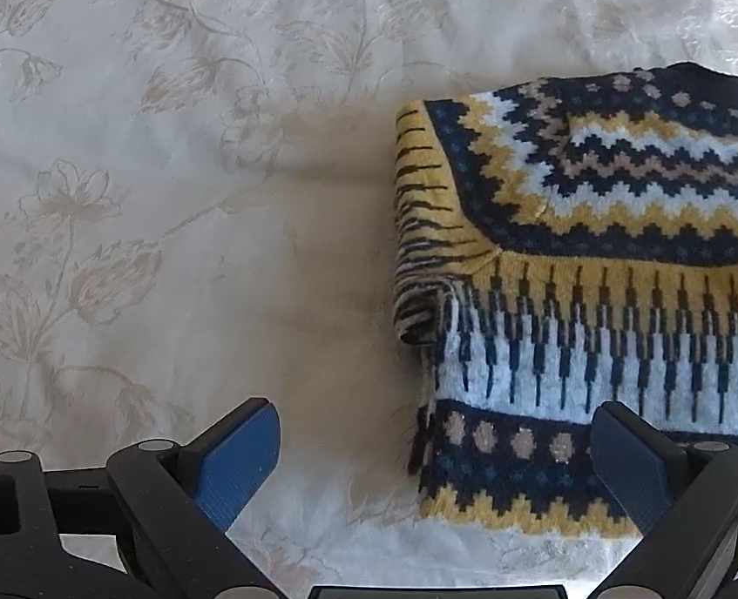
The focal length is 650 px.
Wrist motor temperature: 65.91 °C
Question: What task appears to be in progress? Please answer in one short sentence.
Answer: The gripper appears to be folding or handling a garment.

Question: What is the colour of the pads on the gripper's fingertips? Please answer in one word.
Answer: Blue

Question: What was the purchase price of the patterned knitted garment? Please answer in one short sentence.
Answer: The price of the garment cannot be determined from the photo.

Question: Camera distance of the folded sweater at [601, 275] (inches)?
Answer: 11.4 in

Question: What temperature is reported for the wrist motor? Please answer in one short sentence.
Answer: The reported wrist motor temperature is 65.91 °C.

